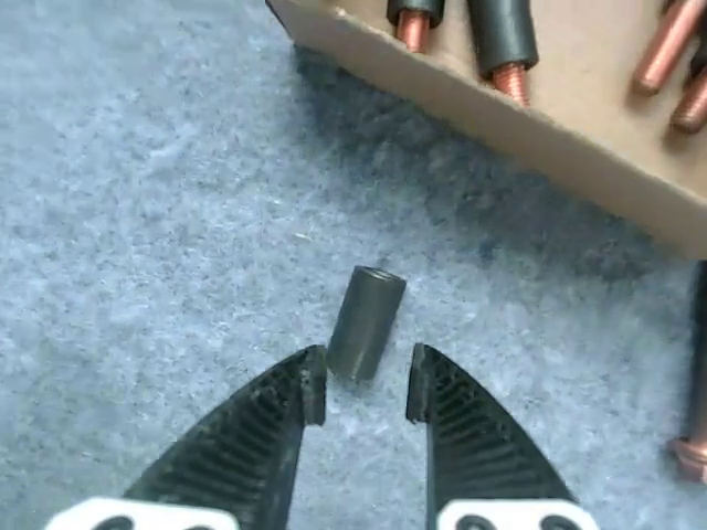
[request] For a two-finger grasp, how wide is the dark sleeve, in centimeters? Leave out the unit.
[reply] 2
[request] How much does the dark sleeve measure along its longest side, in centimeters? Leave out the unit.
[reply] 4
[request] When you look at this photo, can you tell me which of the two, the dark sleeve or the cardboard box, is positioned farther away from the camera that took it?
[reply] dark sleeve
